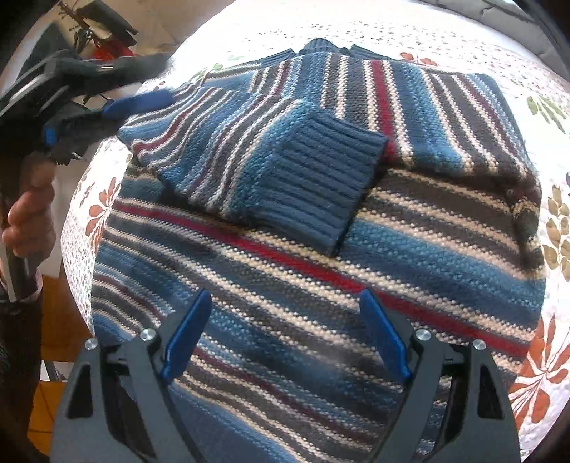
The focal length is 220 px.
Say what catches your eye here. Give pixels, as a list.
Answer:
- quilted bed [463,42]

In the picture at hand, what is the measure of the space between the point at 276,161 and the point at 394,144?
9.0cm

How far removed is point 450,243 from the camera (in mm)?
113

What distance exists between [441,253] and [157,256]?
10.03 inches

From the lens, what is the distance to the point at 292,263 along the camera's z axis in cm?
15.2

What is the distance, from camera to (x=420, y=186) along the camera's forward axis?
131 millimetres

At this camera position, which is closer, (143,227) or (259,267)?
(259,267)

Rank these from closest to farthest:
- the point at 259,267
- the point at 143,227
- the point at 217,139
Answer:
the point at 259,267 < the point at 217,139 < the point at 143,227

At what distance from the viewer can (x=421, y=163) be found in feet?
0.409

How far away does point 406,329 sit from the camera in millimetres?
73

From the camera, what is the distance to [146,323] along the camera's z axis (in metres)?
0.191

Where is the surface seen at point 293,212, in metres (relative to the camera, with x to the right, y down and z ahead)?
(0.006, -0.014, 0.161)

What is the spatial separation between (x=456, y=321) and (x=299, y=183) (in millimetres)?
146

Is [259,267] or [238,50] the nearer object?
[259,267]

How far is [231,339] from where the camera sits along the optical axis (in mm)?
148

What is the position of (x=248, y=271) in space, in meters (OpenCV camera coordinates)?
(-0.027, 0.030, 0.162)

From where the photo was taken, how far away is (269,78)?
0.215 meters

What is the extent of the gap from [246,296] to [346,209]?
0.311ft
